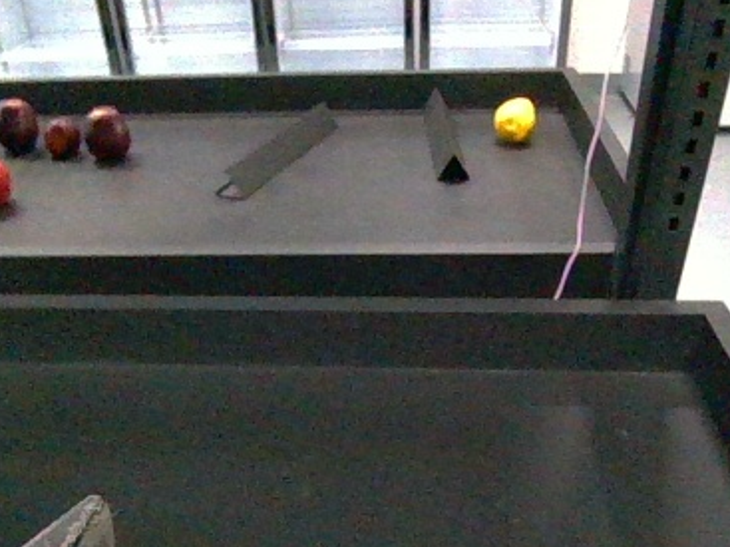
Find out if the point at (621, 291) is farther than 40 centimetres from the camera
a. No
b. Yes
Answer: b
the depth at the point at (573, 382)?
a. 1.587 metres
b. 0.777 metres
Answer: b
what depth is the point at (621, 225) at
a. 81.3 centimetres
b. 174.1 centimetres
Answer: a
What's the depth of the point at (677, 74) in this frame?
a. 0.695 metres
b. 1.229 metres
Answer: a
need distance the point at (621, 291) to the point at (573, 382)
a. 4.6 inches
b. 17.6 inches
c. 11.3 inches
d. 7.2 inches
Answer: a
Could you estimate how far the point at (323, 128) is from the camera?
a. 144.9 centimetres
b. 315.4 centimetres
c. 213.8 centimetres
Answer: a
